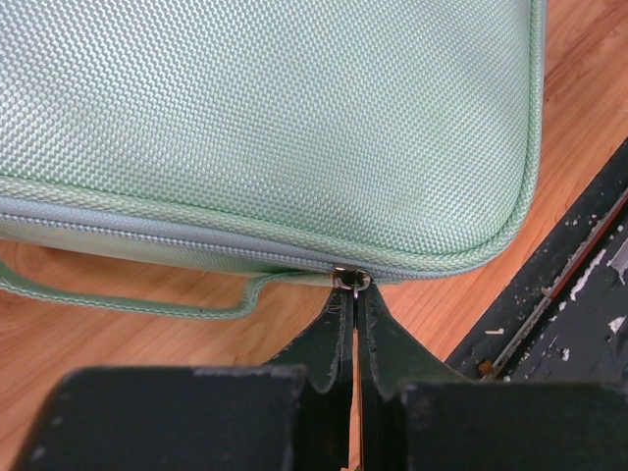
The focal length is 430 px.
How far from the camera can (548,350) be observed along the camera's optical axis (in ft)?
0.752

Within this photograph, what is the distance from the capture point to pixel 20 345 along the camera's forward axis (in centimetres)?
18.7

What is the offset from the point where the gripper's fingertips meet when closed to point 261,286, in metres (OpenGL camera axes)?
(-0.038, -0.004, -0.045)

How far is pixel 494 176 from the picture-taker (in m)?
0.126

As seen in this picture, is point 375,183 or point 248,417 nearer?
point 248,417

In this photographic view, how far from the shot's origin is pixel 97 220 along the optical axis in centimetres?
10.7

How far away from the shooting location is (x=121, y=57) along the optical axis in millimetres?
113

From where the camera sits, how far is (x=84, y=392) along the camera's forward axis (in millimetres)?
35

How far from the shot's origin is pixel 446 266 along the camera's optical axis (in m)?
0.119

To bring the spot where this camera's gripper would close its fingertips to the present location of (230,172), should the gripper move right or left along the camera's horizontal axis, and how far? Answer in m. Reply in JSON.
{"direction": "left", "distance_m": 0.037}

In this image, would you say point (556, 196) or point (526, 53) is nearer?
point (526, 53)

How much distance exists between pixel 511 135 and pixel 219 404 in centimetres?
12.8

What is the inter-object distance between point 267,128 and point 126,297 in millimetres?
120

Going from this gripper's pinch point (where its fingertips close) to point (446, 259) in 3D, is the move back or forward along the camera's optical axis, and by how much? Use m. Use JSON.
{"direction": "back", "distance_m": 0.029}

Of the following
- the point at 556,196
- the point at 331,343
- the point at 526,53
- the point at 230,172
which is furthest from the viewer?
the point at 556,196

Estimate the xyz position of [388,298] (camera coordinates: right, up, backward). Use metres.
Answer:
(0.039, -0.033, -0.217)

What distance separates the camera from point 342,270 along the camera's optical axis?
0.121 meters

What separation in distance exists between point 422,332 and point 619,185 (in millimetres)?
194

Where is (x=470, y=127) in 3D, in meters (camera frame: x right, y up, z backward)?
(0.048, 0.033, -0.126)

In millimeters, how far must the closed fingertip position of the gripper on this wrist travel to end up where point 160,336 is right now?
99

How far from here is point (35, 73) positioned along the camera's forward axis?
110 mm

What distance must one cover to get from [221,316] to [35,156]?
10.8 cm

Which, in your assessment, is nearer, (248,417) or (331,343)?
(248,417)

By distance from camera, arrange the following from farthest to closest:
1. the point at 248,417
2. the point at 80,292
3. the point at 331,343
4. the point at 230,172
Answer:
the point at 80,292
the point at 230,172
the point at 331,343
the point at 248,417

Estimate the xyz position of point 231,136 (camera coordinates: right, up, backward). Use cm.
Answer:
(-2.1, 2.6, -11.3)

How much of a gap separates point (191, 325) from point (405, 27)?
0.497 ft

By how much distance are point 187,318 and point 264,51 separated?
0.126 metres
